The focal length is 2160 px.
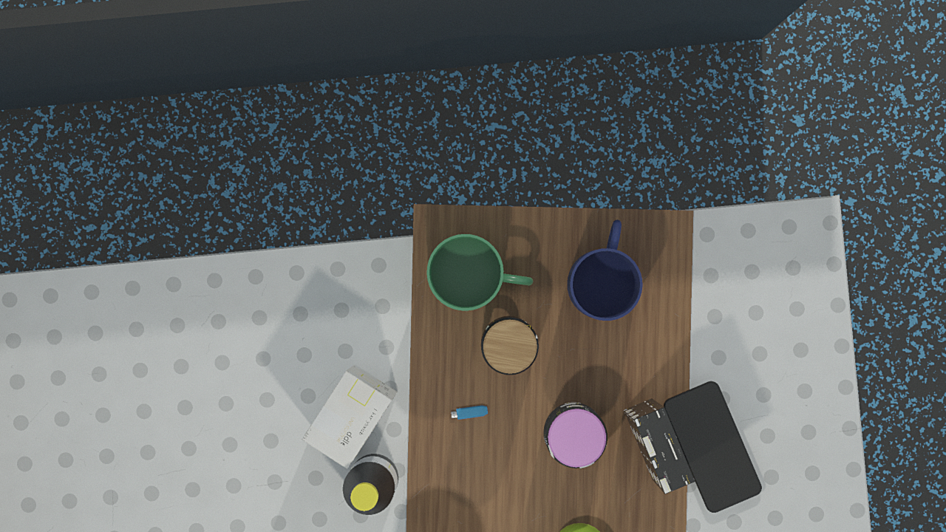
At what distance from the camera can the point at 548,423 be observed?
2564 millimetres

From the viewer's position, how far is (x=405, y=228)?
10.695 ft

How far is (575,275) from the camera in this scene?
263.5 centimetres

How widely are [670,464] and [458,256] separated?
383mm

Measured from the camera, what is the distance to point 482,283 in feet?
8.64

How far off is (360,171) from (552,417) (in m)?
0.81

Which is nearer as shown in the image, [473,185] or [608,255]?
[608,255]

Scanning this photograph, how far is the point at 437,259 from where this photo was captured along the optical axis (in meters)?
2.63

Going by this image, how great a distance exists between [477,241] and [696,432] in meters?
0.35

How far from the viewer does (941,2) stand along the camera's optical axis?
3260 millimetres

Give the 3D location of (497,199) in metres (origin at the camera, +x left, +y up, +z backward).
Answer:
(-0.037, 0.101, -3.260)

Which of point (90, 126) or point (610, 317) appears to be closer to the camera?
point (610, 317)

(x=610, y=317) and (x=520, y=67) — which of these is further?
(x=520, y=67)

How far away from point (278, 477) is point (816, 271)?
2.313 feet

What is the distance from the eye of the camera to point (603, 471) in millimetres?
2637

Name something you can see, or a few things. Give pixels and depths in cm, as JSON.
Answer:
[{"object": "mug", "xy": [467, 273], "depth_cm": 263.5}, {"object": "box", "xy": [349, 415], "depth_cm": 246.1}]

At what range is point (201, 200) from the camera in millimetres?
3261

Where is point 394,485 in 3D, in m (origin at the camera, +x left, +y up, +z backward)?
(0.092, -0.255, -2.510)
